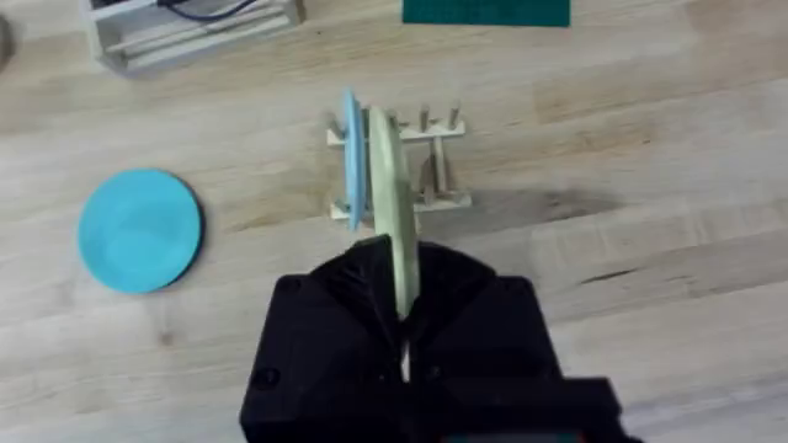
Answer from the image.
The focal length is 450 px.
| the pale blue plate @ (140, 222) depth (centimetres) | 42 |
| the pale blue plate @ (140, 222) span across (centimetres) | 12 |
